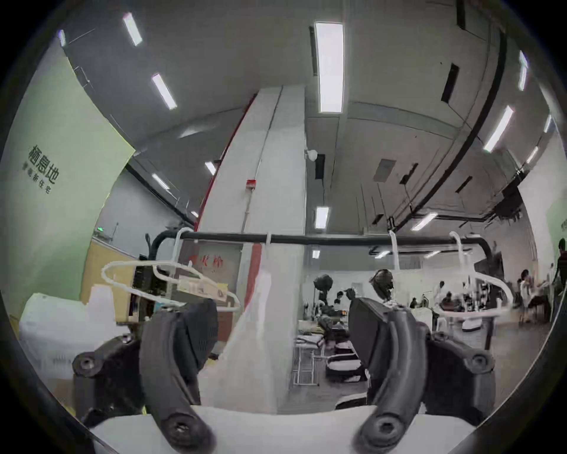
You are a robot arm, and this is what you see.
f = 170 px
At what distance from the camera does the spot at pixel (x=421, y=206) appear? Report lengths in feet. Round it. roughly 12 feet
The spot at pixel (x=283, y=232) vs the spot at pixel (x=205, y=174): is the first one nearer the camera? yes
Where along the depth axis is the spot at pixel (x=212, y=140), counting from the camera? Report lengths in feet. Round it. roughly 12 feet
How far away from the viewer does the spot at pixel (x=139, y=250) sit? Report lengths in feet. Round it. roughly 14 feet
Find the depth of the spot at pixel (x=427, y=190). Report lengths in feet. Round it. roughly 12 feet
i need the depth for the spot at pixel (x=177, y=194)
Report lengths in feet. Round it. roughly 18 feet
